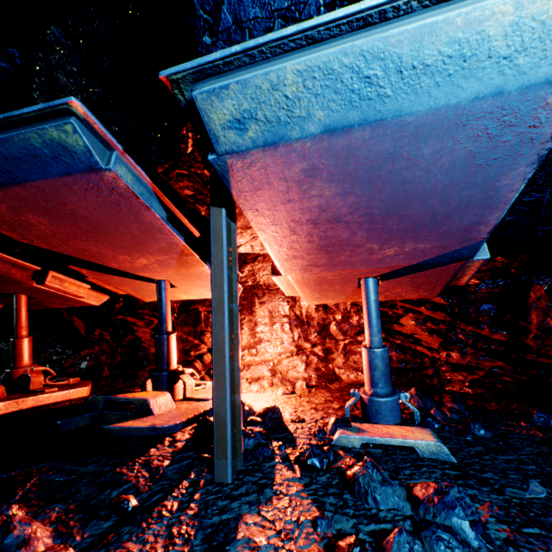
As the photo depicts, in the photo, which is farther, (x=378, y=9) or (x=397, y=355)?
(x=397, y=355)

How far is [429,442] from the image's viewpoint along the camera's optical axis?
2008 millimetres

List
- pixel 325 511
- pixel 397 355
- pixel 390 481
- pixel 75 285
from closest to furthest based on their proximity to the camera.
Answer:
pixel 325 511 → pixel 390 481 → pixel 75 285 → pixel 397 355

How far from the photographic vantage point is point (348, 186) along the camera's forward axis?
1.64m

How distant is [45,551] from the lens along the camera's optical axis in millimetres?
1070

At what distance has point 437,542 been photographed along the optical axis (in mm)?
1188

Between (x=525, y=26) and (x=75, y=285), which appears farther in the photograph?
(x=75, y=285)

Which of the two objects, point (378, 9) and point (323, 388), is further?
point (323, 388)

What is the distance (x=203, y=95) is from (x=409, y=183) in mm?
1187

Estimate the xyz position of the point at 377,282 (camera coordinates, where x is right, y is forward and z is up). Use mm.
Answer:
(1047, 2852, -67)

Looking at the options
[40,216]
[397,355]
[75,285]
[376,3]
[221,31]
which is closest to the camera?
[376,3]

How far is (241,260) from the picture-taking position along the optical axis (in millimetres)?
5367

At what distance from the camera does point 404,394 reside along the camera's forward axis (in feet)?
8.91

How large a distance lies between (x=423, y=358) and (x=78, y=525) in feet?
15.6

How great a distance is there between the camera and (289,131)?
134 centimetres

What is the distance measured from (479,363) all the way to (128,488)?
15.8 feet

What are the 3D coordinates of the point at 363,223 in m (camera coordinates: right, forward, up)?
(0.62, 1.96, 0.37)

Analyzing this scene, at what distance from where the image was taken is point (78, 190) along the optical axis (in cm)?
208

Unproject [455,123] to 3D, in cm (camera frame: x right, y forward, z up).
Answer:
(82, 125, 69)

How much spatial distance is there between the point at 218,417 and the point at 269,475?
1.63ft

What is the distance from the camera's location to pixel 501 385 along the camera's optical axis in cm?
391

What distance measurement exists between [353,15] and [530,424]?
140 inches

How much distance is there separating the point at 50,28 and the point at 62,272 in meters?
5.48
